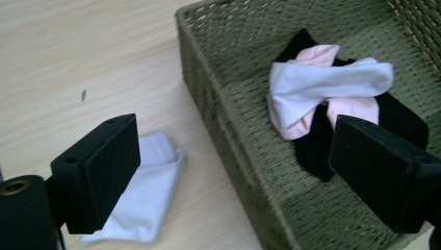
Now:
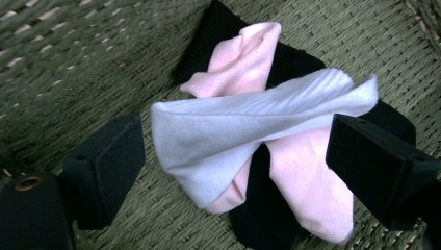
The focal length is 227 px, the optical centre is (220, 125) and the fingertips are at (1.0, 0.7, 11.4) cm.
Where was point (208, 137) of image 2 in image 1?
[301, 77]
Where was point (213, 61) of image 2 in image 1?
[298, 57]
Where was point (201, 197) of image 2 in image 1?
[285, 119]
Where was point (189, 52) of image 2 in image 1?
[284, 53]
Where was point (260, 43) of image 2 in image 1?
[326, 52]
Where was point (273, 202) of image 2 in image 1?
[324, 141]
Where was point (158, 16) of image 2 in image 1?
[275, 29]
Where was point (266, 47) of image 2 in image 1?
[330, 54]
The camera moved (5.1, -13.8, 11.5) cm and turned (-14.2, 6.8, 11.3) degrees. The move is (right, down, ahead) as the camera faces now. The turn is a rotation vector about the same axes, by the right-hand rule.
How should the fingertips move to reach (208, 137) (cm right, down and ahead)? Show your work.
Match in image 1: (301, 77)
Lens distortion: small
With the camera's turn undone = (301, 77) rotated by (14.2, -6.8, -11.3) degrees = (261, 3)
Disparity in y = 3 − 137 = -134 px
Pixels from centre = 3 − 125 = -122 px
Depth = (focal length × move down − pixels from centre × move ahead) ÷ disparity = (227 × (-13.8) − (-122) × 11.5) ÷ (-134) = (-3132.6 − (-1403)) ÷ (-134) = -1729.6 ÷ (-134) = 12.9 cm
Right of the camera = (x − centre x) × depth ÷ focal length = (208 − 220) × 12.9 ÷ 227 = -0.7 cm
Down from the camera = (y − centre y) × depth ÷ focal length = (137 − 125) × 12.9 ÷ 227 = 0.7 cm
From the fingertips = (right, down, depth) − fingertips = (-0.7, 0.7, 12.9) − (1.0, 0.7, 11.4) = (-1.7, 0.0, 1.5) cm
Is that point where the fingertips would close? maybe
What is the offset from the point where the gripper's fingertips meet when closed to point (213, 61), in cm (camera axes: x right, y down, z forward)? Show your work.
Match in image 1: (298, 57)
Lens distortion: small
With the camera's turn undone = (298, 57) rotated by (14.2, -6.8, -11.3) degrees = (255, -20)
Disparity in y = -20 − 61 = -81 px
Pixels from centre = -20 − 125 = -145 px
Depth = (focal length × move down − pixels from centre × move ahead) ÷ disparity = (227 × (-13.8) − (-145) × 11.5) ÷ (-81) = (-3132.6 − (-1667.5)) ÷ (-81) = -1465.1 ÷ (-81) = 18.1 cm
Right of the camera = (x − centre x) × depth ÷ focal length = (213 − 220) × 18.1 ÷ 227 = -0.6 cm
Down from the camera = (y − centre y) × depth ÷ focal length = (61 − 125) × 18.1 ÷ 227 = -5.1 cm
From the fingertips = (right, down, depth) − fingertips = (-0.6, -5.1, 18.1) − (1.0, 0.7, 11.4) = (-1.6, -5.8, 6.7) cm
Is that point where the fingertips would close? no
